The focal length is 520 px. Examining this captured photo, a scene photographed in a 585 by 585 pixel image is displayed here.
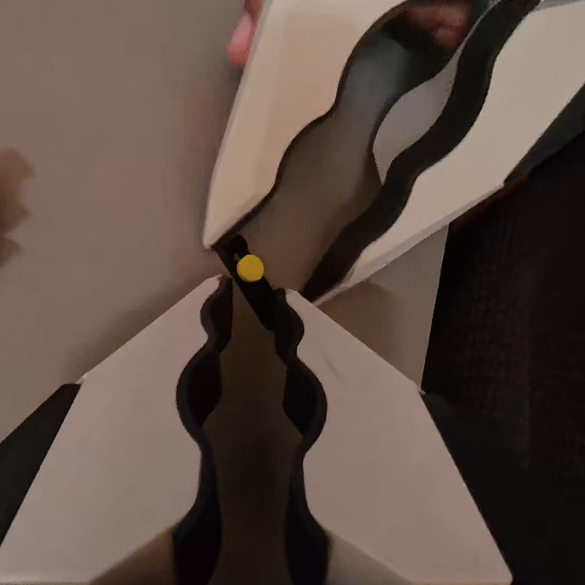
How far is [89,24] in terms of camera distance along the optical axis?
150 millimetres

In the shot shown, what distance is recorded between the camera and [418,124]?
0.557 ft

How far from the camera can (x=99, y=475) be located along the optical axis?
74 millimetres

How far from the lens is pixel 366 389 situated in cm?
9.5

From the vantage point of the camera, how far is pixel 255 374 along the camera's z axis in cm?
15.4

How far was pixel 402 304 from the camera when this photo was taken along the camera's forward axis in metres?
0.20

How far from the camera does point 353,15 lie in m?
0.12

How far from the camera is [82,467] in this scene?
0.07 m

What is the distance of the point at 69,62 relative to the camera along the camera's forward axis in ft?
0.47
